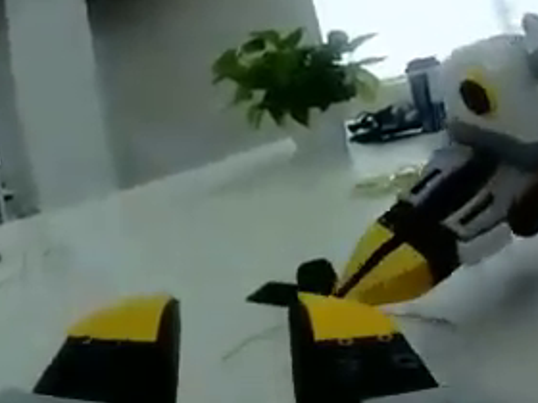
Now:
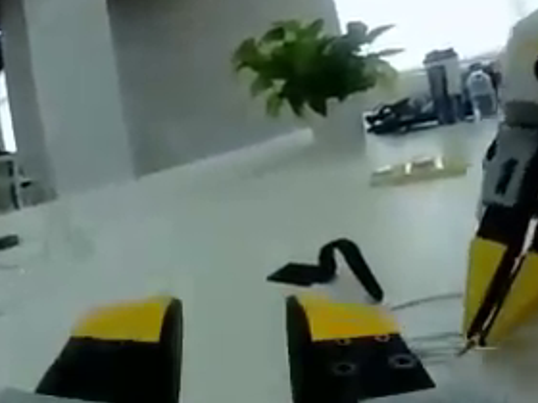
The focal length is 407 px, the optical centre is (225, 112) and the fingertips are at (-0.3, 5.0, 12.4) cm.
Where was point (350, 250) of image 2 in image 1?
[326, 270]
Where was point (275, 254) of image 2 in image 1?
[256, 269]
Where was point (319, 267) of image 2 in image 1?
[297, 286]
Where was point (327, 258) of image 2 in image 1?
[308, 274]
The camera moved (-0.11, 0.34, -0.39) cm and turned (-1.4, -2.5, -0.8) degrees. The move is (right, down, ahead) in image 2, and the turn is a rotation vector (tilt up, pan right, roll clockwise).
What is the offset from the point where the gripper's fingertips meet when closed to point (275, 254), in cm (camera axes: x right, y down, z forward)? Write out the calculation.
Same point in image 1: (256, 269)
Lens distortion: small
With the camera's turn undone = (256, 269) rotated by (1.4, 2.5, 0.8) degrees = (271, 259)
Disparity in y = 259 − 254 = 5 px, too small to triangulate
Depth by eye ≈ 36.7 cm
Right of the camera ≈ 4.7 cm
Down from the camera ≈ 13.4 cm
From the fingertips = (right, down, depth) − fingertips = (4.7, 13.4, 36.7) − (-0.3, 5.0, 12.4) = (5.0, 8.4, 24.3) cm
Is that point where the fingertips would close? no
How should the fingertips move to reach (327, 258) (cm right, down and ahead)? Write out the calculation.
Same point in image 1: (308, 274)
Lens distortion: too large to triangulate
Depth by eye ≈ 29.3 cm
Right of the camera ≈ 7.8 cm
Down from the camera ≈ 11.2 cm
From the fingertips = (right, down, depth) − fingertips = (7.8, 11.2, 29.3) − (-0.3, 5.0, 12.4) = (8.1, 6.2, 16.9) cm
Is that point where the fingertips would close? no
